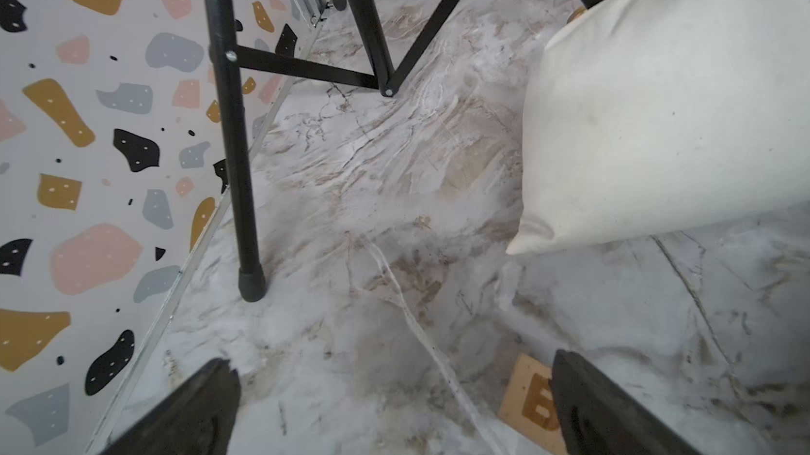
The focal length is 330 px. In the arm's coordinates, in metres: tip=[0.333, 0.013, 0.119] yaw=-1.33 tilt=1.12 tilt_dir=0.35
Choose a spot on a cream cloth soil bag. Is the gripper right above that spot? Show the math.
Cream cloth soil bag: pixel (696, 107)
Where the gripper would land: (439, 404)
Offset right in the picture ≈ 0.120 m
Offset up in the picture ≈ 0.083 m
Picture right, in the arm's axes = (cos(yaw), sin(yaw)) = (cos(-1.33), sin(-1.33)) = (0.238, -0.971)
Picture up, in the arm's axes = (-sin(yaw), cos(yaw)) = (0.971, 0.238)
Move = offset right × picture right + offset up × picture up = 0.120 × (0.238, -0.971) + 0.083 × (0.971, 0.238) = (0.109, -0.097) m
Goal = tip + move = (0.333, 0.013) + (0.109, -0.097) = (0.442, -0.084) m
Distance to move = √(0.109² + (-0.097)²) = 0.146 m
Lined up (within 0.02 m)? 0.146 ≥ 0.02, so no
